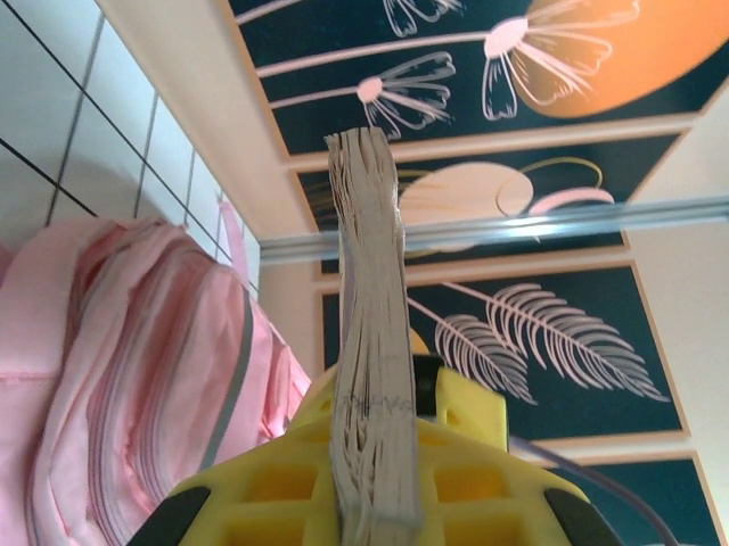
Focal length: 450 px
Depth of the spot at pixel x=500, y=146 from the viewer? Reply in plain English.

Around 70.0 cm.

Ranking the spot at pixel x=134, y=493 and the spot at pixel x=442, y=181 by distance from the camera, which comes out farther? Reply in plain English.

I'd go with the spot at pixel x=442, y=181.

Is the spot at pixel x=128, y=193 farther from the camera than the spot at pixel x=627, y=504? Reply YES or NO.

NO

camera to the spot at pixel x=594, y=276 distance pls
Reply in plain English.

It's roughly 86.7 cm from the lens.

